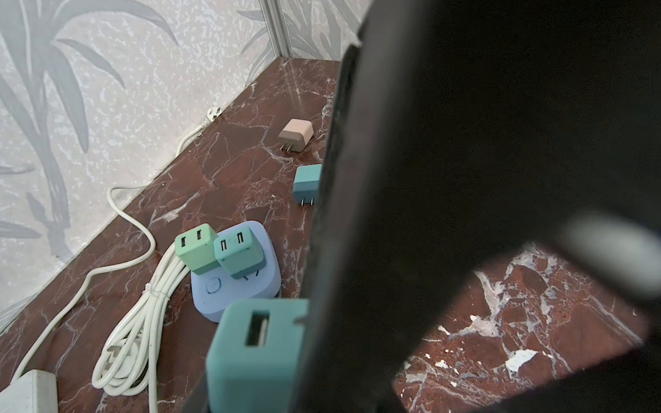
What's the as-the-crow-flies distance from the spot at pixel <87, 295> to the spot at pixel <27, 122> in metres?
0.24 m
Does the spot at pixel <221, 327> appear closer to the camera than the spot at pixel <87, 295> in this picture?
yes
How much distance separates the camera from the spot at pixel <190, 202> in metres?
0.44 m
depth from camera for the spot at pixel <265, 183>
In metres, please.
0.44 m
